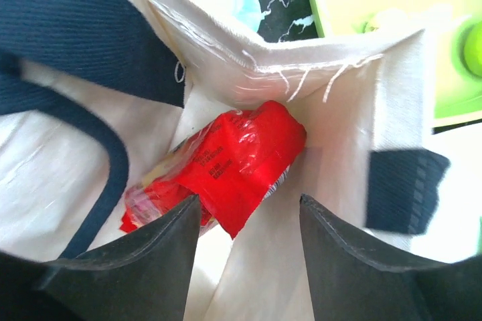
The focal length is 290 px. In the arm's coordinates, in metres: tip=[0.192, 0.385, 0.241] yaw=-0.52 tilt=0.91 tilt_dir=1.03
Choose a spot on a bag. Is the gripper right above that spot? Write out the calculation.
Bag: at (383, 81)
Spot straight below the gripper: (238, 193)
Offset right in the image ≈ 0.066 m
Offset up in the image ≈ 0.054 m
Image right, in the arm's axes = (cos(yaw), sin(yaw)) = (cos(-0.52), sin(-0.52)) = (0.868, -0.497)
Image up, in the arm's axes = (-sin(yaw), cos(yaw)) = (0.497, 0.868)
Move = offset right × image right + offset up × image up = 0.066 × (0.868, -0.497) + 0.054 × (0.497, 0.868) = (0.084, 0.014) m
Target = tip + move = (0.192, 0.385) + (0.084, 0.014) = (0.276, 0.399) m
Distance to move = √(0.084² + 0.014²) = 0.085 m
Lined up (within 0.02 m)? 0.085 ≥ 0.02, so no
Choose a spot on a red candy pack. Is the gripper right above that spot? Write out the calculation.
Red candy pack: at (227, 165)
Spot straight below the gripper: (238, 193)
Offset right in the image ≈ -0.007 m
Offset up in the image ≈ 0.018 m
Image right, in the arm's axes = (cos(yaw), sin(yaw)) = (cos(-0.52), sin(-0.52)) = (0.868, -0.497)
Image up, in the arm's axes = (-sin(yaw), cos(yaw)) = (0.497, 0.868)
Move = offset right × image right + offset up × image up = -0.007 × (0.868, -0.497) + 0.018 × (0.497, 0.868) = (0.003, 0.019) m
Target = tip + move = (0.192, 0.385) + (0.003, 0.019) = (0.195, 0.404) m
Distance to move = √(0.003² + 0.019²) = 0.019 m
Lined up (within 0.02 m)? 0.019 < 0.02, so yes
